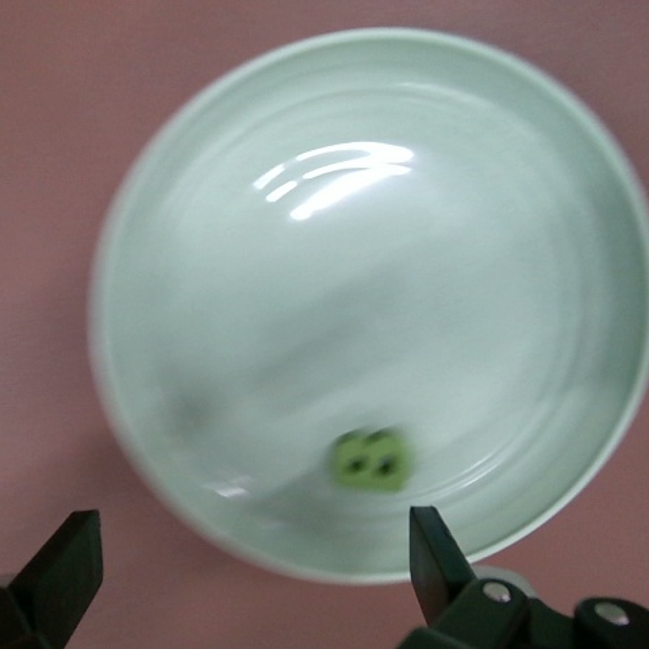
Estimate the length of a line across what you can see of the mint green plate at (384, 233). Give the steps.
Physical size ≈ 19.9 cm
Edges: (375, 30), (375, 582)
Size in pixels = 582 - 30 = 552 px
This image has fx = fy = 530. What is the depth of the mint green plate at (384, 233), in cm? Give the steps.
Depth = focal length × physical size / size in pixels = 530 × 19.9 / 552 = 19.1 cm
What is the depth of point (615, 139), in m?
0.197
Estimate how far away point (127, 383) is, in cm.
19.2
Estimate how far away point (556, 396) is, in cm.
20.5
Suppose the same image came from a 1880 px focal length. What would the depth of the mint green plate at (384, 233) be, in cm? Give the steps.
Depth = focal length × physical size / size in pixels = 1880 × 19.9 / 552 = 67.8 cm
